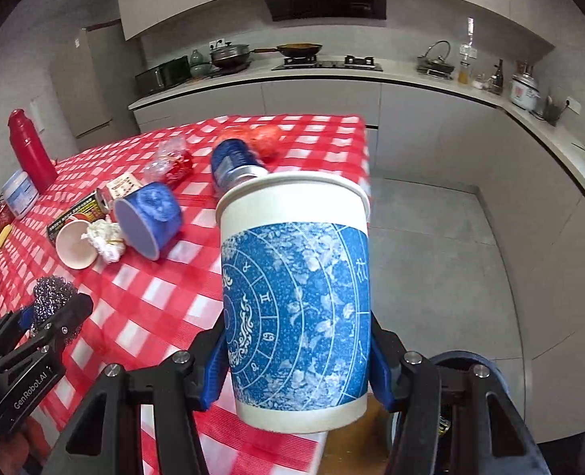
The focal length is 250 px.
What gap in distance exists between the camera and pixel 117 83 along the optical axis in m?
1.528

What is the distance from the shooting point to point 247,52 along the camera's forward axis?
1524mm

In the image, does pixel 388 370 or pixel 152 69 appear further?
pixel 152 69

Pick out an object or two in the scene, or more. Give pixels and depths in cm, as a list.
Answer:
- dark bin [462,361]: 30.8 cm
- wooden stool [349,450]: 39.5 cm

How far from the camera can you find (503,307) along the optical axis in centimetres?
95.3

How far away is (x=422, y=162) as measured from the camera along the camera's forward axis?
5.097 feet

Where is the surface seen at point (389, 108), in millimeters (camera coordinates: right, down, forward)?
(619, -832, 1337)

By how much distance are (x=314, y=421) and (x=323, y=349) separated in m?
0.028

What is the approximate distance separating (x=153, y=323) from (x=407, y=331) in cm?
109.3

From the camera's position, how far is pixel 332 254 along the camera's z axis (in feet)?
0.260

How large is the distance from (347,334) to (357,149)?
1.177 ft

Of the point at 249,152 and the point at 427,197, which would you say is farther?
the point at 427,197

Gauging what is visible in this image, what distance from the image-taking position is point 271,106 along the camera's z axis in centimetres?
152.6

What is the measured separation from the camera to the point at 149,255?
24.5cm

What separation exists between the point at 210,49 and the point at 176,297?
95.04 inches

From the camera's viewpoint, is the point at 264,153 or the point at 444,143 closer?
the point at 264,153

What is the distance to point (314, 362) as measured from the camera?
7.1cm

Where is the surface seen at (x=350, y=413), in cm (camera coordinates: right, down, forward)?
(2.1, 6.4, 7.1)
